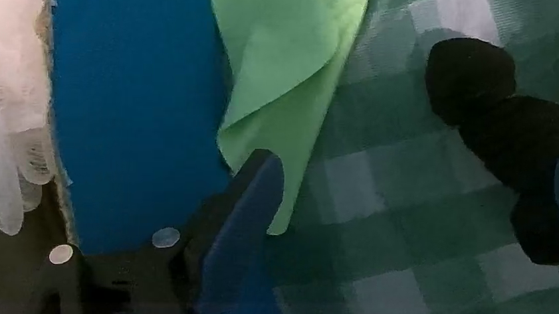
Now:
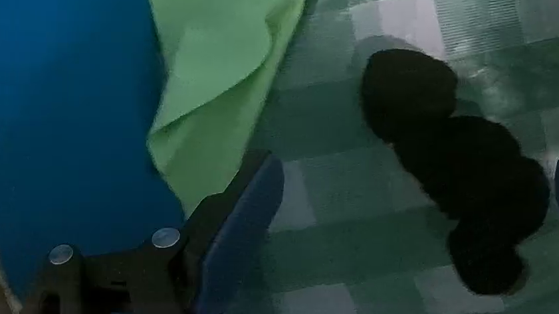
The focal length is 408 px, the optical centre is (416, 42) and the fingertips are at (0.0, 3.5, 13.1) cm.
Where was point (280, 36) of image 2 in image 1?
[346, 33]
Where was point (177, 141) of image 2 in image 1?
[248, 137]
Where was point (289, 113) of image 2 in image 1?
[357, 104]
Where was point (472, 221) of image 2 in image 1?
[533, 197]
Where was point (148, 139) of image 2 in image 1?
[218, 136]
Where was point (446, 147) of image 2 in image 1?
[507, 127]
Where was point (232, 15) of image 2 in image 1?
[297, 16]
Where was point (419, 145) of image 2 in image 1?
[482, 128]
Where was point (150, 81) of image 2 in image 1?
[216, 82]
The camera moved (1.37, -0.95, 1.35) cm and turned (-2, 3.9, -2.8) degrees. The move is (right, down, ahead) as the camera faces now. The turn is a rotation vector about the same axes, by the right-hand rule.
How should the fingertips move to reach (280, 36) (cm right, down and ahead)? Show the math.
In image 1: (346, 33)
Lens distortion: too large to triangulate
Depth ≈ 15.8 cm
Right of the camera ≈ -5.5 cm
Down from the camera ≈ -0.2 cm
From the fingertips = (right, down, depth) − fingertips = (-5.5, -0.2, 15.8) − (0.0, 3.5, 13.1) = (-5.5, -3.7, 2.7) cm
Between the fingers? no
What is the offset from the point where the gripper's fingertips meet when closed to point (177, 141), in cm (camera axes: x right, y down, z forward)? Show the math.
In image 1: (248, 137)
Lens distortion: too large to triangulate
Depth ≈ 14.4 cm
Right of the camera ≈ -9.9 cm
Down from the camera ≈ 4.1 cm
From the fingertips = (right, down, depth) − fingertips = (-9.9, 4.1, 14.4) − (0.0, 3.5, 13.1) = (-9.9, 0.6, 1.3) cm
Between the fingers? no
